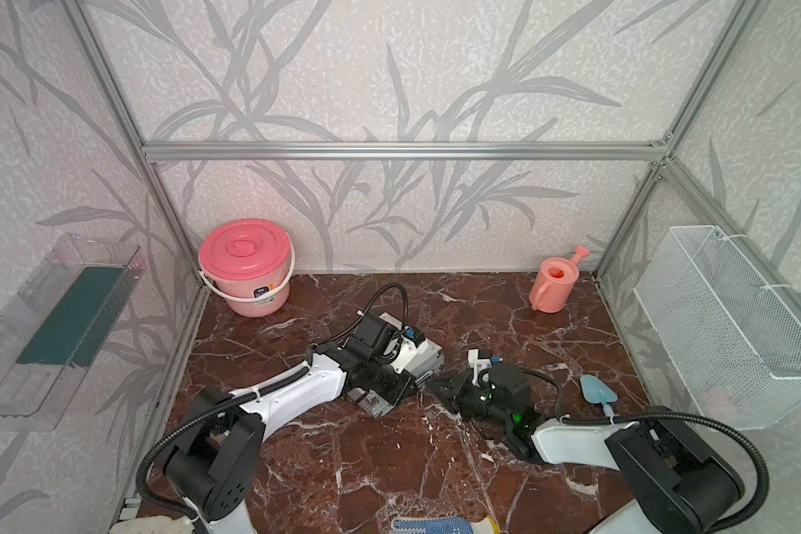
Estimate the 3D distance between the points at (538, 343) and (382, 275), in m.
0.472
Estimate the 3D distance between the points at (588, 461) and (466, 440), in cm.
35.5
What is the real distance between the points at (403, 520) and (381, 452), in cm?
14.2
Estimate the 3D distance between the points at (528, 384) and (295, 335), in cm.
61.8
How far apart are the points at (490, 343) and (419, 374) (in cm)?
26.8
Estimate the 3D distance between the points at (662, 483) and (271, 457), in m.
0.704
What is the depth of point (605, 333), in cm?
109.8
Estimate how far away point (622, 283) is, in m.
1.179
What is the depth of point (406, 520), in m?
0.806
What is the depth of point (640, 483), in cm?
47.8
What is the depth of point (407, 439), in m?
0.915
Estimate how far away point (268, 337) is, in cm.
109.1
